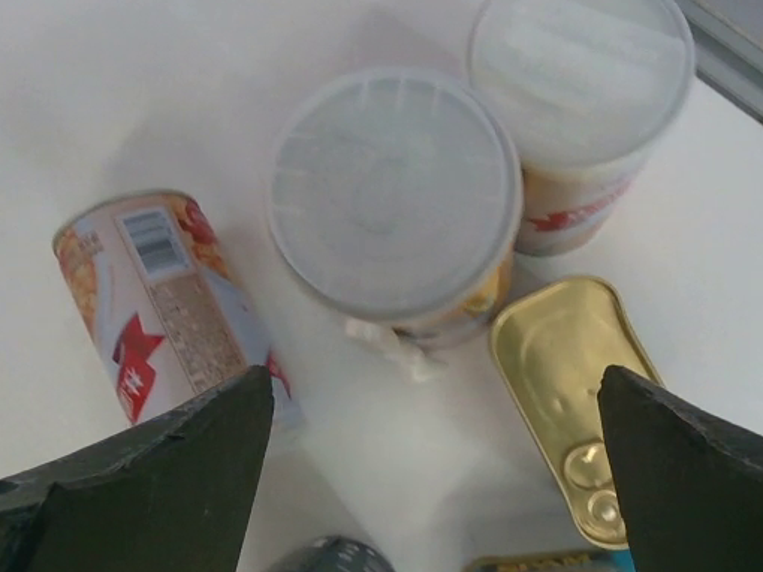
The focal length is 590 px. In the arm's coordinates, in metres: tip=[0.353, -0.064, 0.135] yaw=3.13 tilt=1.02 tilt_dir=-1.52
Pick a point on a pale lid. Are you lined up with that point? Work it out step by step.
Pale lid: pixel (395, 193)
Where the gripper would land, going straight down: (459, 382)
Error right in the picture ≈ -0.010 m
Error up in the picture ≈ 0.046 m
Picture right, in the arm's axes = (cos(yaw), sin(yaw)) = (cos(3.13), sin(3.13)) = (-1.000, 0.012)
Picture up, in the arm's axes = (-sin(yaw), cos(yaw)) = (-0.012, -1.000)
Move = error right · picture right + error up · picture up = -0.010 · (-1.000, 0.012) + 0.046 · (-0.012, -1.000) = (0.009, -0.046) m
New position = tip + move = (0.353, -0.064) + (0.009, -0.046) = (0.362, -0.110) m
Length of the move = √(0.009² + (-0.046)²) = 0.047 m
Lined up (within 0.02 m)? 0.047 ≥ 0.02, so no
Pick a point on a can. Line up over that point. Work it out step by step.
Can: pixel (172, 322)
Where the gripper would land, going straight down: (459, 382)
Error right in the picture ≈ -0.111 m
Error up in the picture ≈ 0.023 m
Picture right, in the arm's axes = (cos(yaw), sin(yaw)) = (cos(3.13), sin(3.13)) = (-1.000, 0.012)
Picture up, in the arm's axes = (-sin(yaw), cos(yaw)) = (-0.012, -1.000)
Move = error right · picture right + error up · picture up = -0.111 · (-1.000, 0.012) + 0.023 · (-0.012, -1.000) = (0.111, -0.024) m
New position = tip + move = (0.353, -0.064) + (0.111, -0.024) = (0.464, -0.088) m
Length of the move = √(0.111² + (-0.024)²) = 0.114 m
Already lined up (within 0.02 m)? 0.114 ≥ 0.02, so no
